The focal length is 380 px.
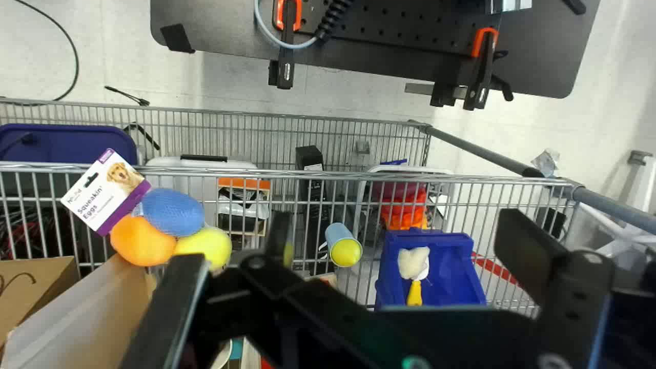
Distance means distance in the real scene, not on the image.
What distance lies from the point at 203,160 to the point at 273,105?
0.34 metres

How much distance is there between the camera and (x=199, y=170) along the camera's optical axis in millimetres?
582

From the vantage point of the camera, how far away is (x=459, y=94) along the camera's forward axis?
0.57 meters

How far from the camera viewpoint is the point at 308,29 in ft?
1.51

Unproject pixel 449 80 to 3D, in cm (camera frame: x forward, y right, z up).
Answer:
(55.6, 18.1, 15.4)

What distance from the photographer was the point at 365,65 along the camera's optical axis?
1.699 feet

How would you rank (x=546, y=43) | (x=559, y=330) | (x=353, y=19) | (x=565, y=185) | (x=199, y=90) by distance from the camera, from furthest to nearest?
(x=199, y=90), (x=565, y=185), (x=546, y=43), (x=353, y=19), (x=559, y=330)

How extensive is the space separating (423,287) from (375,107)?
784mm

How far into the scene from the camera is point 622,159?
66.21 inches

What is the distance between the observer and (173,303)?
95 millimetres

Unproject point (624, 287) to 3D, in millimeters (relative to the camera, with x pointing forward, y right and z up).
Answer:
(112, 89, -31)

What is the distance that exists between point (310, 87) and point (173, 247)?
2.756 feet

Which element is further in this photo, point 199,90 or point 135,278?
point 199,90

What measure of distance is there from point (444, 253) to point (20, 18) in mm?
1235

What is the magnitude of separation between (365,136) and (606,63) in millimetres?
1074

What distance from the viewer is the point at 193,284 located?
0.10 meters

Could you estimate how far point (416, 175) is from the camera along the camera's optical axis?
25.79 inches

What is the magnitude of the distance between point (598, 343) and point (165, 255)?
1.740ft

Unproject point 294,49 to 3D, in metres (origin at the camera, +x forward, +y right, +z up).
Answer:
(0.484, -0.042, 0.173)

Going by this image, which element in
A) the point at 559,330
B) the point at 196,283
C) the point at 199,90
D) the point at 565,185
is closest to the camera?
the point at 559,330

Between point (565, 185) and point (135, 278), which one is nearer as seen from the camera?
point (135, 278)

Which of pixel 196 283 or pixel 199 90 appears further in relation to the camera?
pixel 199 90

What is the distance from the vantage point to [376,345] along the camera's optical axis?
0.07 m
